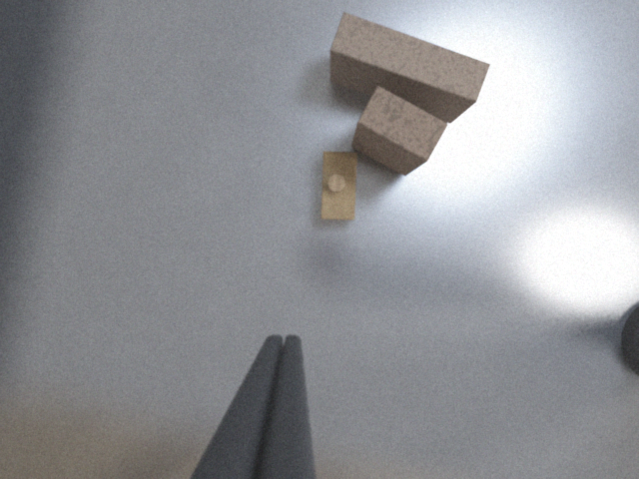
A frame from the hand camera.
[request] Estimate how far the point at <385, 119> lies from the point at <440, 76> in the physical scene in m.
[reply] 0.065
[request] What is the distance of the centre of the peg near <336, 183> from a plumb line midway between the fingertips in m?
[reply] 0.072
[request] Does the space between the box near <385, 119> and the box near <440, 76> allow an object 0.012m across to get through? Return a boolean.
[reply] true
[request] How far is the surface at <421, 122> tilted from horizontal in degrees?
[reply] 0
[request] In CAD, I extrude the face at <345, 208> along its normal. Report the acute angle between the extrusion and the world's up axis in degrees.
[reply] 0
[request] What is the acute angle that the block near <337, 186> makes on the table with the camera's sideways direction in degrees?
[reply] 88
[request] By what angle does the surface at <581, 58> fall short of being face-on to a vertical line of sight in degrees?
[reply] 0
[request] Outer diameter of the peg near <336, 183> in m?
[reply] 0.016
